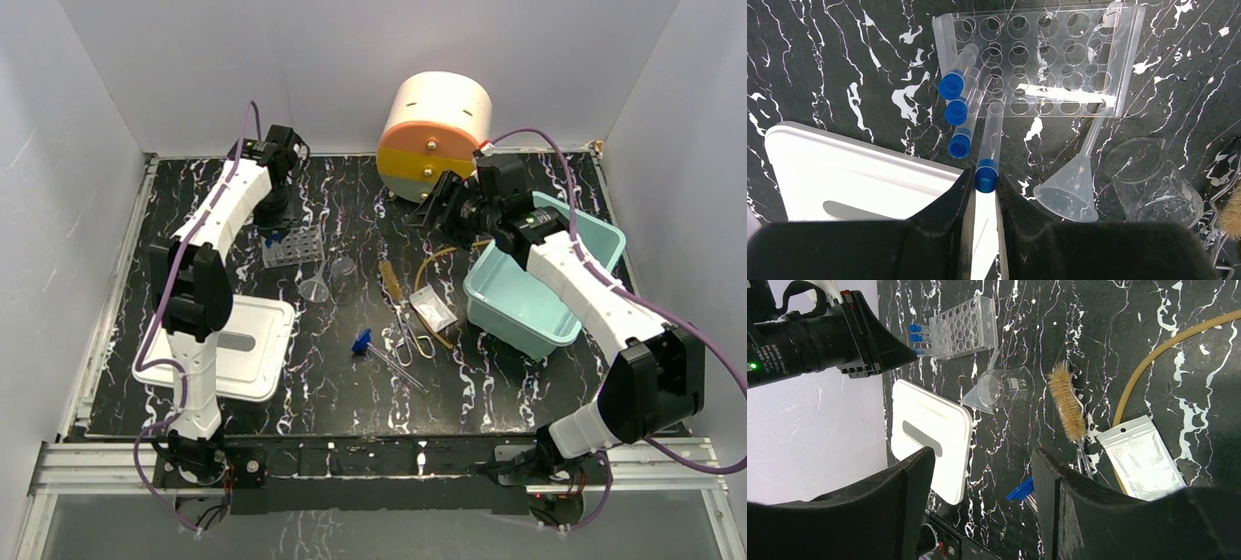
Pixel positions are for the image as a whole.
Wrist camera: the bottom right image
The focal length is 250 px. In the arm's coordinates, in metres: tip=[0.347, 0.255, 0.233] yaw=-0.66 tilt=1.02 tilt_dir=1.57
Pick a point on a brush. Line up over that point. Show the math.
Brush: pixel (1067, 401)
Where the gripper would land: (1112, 419)
Gap right in the image: about -0.042 m
Gap up in the image: about 0.021 m
Image right, in the arm's axes = (cos(yaw), sin(yaw)) = (cos(-0.66), sin(-0.66)) = (0.790, -0.613)
Image up, in the arm's axes = (-sin(yaw), cos(yaw)) = (0.613, 0.790)
Move = gap right * image right + gap up * image up = -0.042 * (0.790, -0.613) + 0.021 * (0.613, 0.790) = (-0.020, 0.042) m
New position = tip + move = (0.347, 0.255) + (-0.020, 0.042) = (0.327, 0.297) m
Length of the move = sqrt((-0.020)^2 + 0.042^2) = 0.047 m
Lined up to begin with (within 0.02 m)? 0.047 >= 0.02, so no
